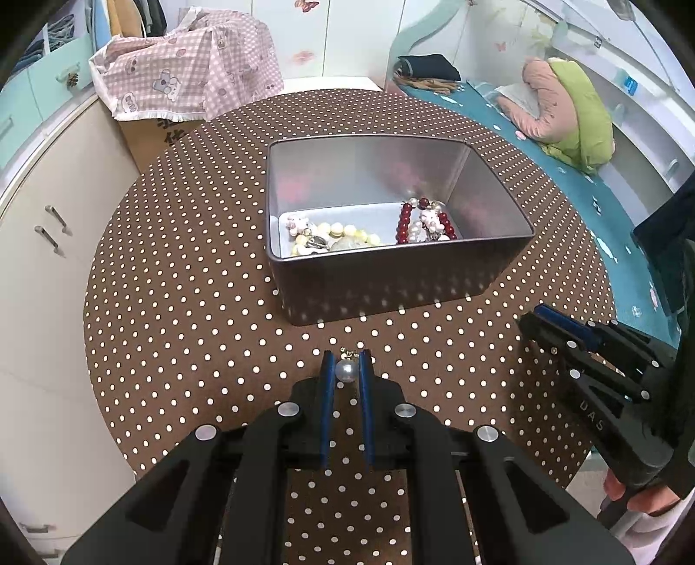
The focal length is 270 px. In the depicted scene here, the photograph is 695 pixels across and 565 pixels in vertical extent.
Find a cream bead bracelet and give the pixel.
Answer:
(335,237)

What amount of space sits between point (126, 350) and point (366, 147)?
0.726ft

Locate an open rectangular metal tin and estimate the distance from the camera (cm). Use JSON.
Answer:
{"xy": [391, 278], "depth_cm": 13.2}

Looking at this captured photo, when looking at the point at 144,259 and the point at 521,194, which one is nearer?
the point at 144,259

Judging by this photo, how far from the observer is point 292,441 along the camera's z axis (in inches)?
2.62

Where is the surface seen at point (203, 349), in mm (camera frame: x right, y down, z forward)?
(-92, 36, 149)

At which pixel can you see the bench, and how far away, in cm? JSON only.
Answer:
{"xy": [174, 304], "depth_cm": 16.1}

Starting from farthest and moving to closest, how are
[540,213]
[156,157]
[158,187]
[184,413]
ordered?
[156,157], [540,213], [158,187], [184,413]

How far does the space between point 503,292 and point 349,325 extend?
124 mm

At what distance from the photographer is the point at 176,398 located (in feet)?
0.432

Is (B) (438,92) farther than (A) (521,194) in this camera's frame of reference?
Yes

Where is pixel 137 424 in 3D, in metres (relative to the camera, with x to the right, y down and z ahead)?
(-0.138, 0.087, 0.118)

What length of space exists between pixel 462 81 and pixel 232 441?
2.035 metres

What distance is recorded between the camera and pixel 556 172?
875 mm

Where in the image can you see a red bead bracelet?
[428,220]

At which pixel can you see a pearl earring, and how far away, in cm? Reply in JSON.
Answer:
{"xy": [346, 370], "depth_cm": 12.4}

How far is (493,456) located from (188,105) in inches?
38.01

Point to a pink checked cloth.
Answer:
(191, 70)

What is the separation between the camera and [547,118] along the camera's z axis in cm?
84.6

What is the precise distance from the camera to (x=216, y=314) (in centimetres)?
16.1

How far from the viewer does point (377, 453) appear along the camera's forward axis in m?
0.062

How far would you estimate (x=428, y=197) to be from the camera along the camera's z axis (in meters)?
0.215

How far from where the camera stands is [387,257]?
11.5cm
